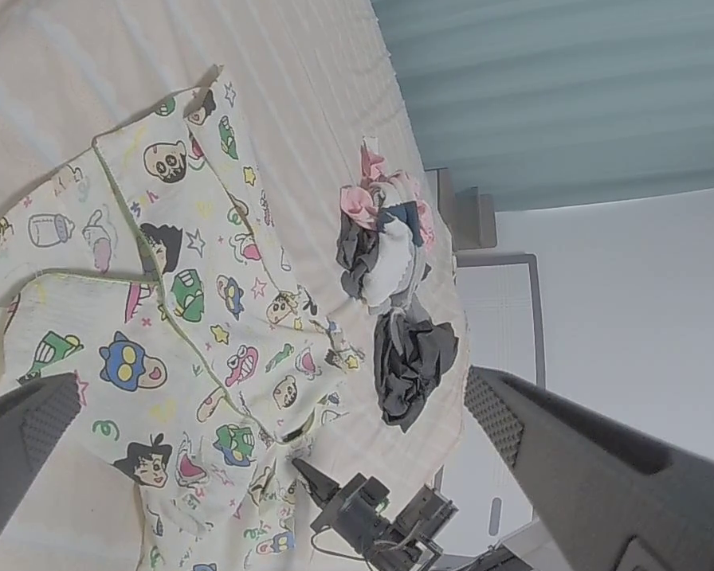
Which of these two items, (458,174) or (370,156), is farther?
(458,174)

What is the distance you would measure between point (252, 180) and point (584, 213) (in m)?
2.270

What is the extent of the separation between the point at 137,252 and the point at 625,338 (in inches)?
84.63

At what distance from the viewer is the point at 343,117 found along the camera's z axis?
31.24 inches

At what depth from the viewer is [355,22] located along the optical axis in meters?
0.916

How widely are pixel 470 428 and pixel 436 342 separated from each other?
3.316 ft

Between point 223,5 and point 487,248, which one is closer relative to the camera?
point 223,5

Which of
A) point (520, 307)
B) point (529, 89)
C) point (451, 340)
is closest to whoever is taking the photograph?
point (451, 340)

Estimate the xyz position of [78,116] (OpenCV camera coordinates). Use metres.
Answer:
(-0.212, -0.121, 0.249)

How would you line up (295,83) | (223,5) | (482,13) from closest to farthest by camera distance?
(223,5)
(295,83)
(482,13)

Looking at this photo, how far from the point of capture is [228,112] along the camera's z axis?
407 millimetres

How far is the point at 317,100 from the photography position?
26.50 inches

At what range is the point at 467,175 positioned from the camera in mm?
2172

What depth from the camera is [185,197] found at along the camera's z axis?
359 millimetres

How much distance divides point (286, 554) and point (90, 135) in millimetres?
552

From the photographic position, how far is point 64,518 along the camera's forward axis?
0.245m

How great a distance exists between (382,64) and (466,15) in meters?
0.495

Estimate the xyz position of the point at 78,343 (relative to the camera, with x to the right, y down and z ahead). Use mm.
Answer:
(-196, 52, 261)

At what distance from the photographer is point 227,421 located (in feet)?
1.380

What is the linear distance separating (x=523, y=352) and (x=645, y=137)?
45.81 inches

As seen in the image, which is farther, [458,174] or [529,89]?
[458,174]

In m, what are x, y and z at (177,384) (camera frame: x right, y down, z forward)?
(-0.155, 0.094, 0.351)

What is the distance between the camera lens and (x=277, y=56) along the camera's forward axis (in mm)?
539
